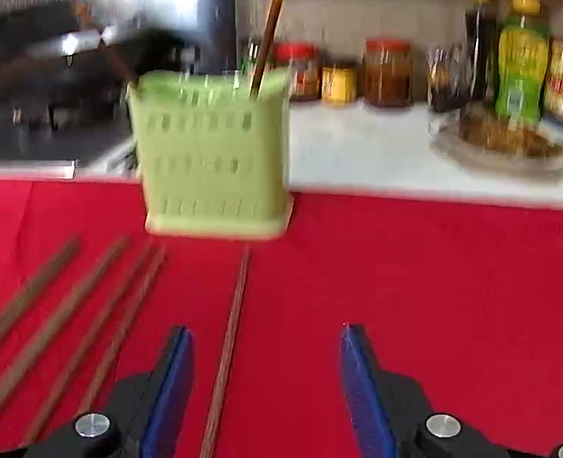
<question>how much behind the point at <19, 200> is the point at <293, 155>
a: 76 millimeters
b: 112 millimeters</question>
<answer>b: 112 millimeters</answer>
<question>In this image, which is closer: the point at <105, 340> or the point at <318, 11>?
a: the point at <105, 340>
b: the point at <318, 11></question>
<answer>a: the point at <105, 340></answer>
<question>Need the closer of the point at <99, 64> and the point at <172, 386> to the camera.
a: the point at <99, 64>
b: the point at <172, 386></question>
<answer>b: the point at <172, 386></answer>
